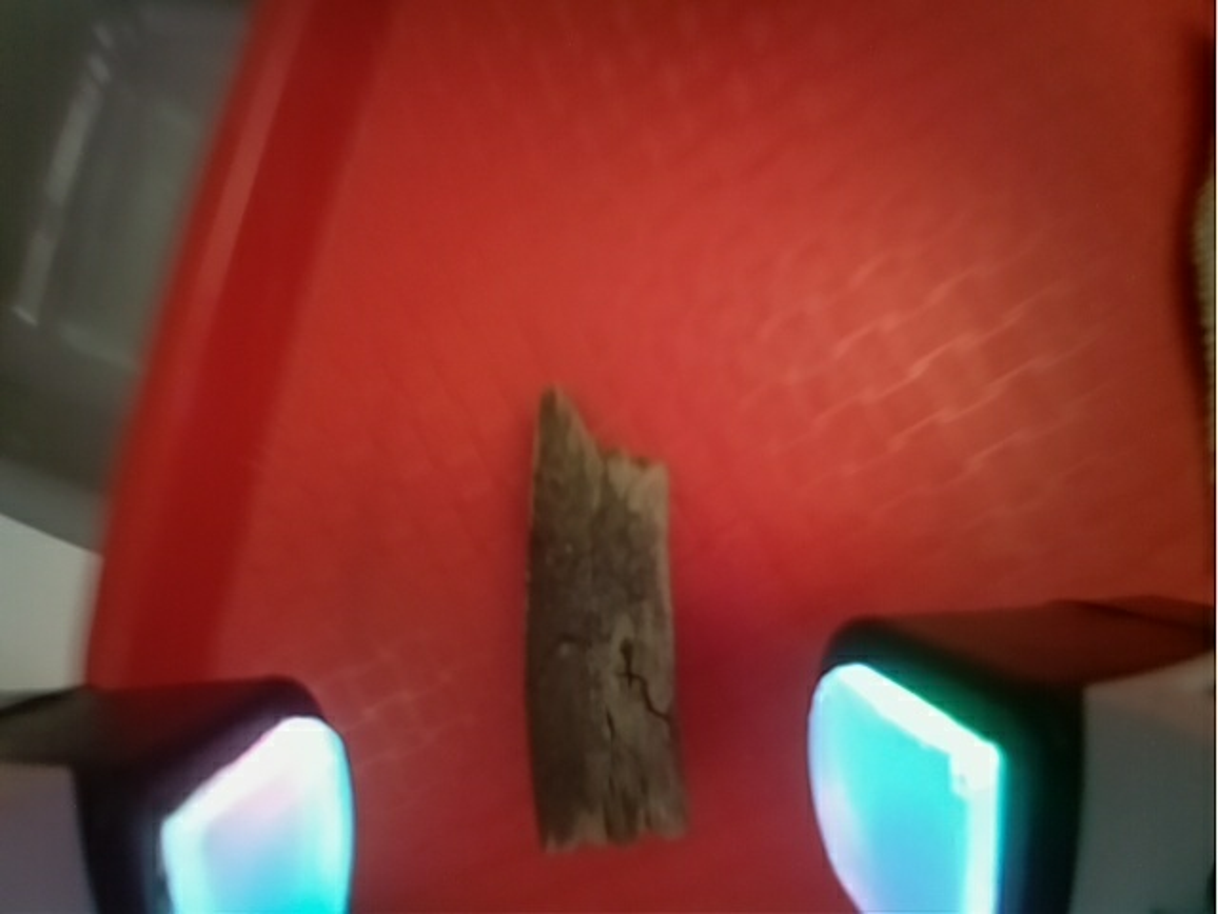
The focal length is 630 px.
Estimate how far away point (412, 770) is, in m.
0.111
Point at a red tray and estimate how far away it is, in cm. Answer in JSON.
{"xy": [857, 288], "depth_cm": 10.2}
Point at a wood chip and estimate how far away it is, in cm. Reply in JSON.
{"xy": [604, 650], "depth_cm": 9.3}
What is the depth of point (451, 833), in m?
0.110
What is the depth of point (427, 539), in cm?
11.2
